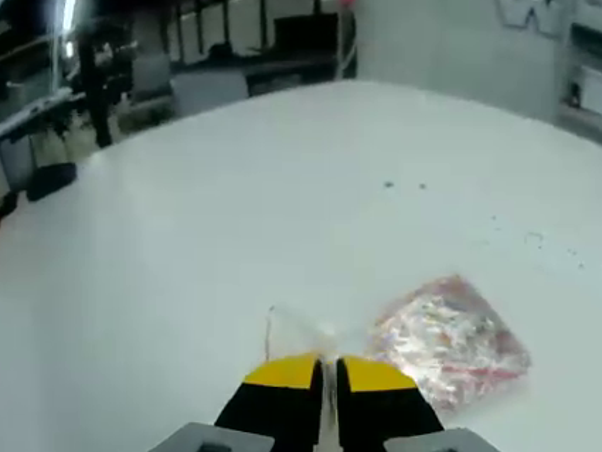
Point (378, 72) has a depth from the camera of 2.36m.
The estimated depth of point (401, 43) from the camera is 2.10m.
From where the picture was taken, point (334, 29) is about 2.27m away.
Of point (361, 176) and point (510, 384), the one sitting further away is point (361, 176).
